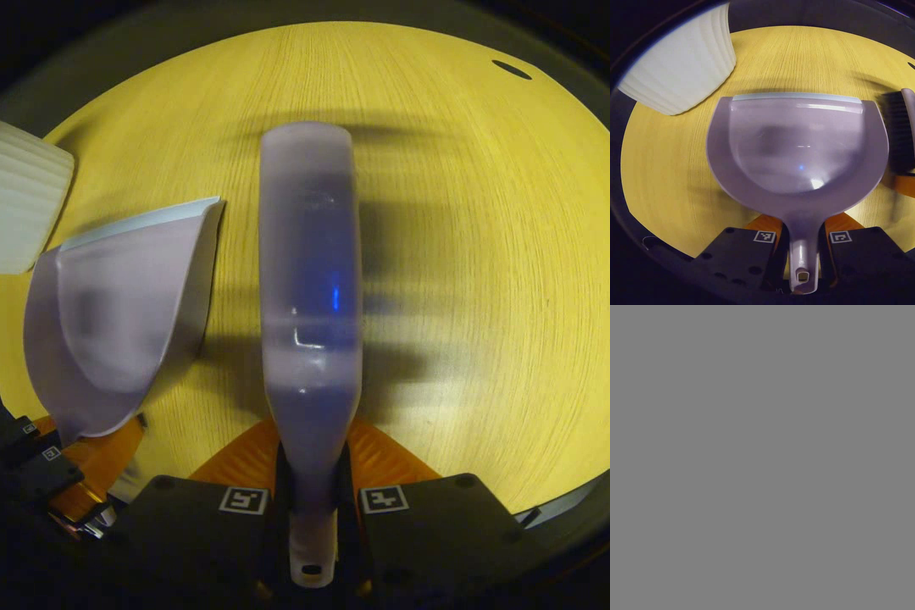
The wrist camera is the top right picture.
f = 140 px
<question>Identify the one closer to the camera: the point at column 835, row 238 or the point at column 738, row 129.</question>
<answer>the point at column 835, row 238</answer>
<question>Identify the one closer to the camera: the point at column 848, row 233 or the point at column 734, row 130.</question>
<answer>the point at column 848, row 233</answer>
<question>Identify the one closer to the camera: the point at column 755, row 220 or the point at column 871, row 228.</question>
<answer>the point at column 871, row 228</answer>
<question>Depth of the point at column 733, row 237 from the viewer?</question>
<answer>7.4 cm</answer>
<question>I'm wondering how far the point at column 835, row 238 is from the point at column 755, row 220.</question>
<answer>6.8 cm</answer>
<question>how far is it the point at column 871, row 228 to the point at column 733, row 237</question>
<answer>9.4 cm</answer>
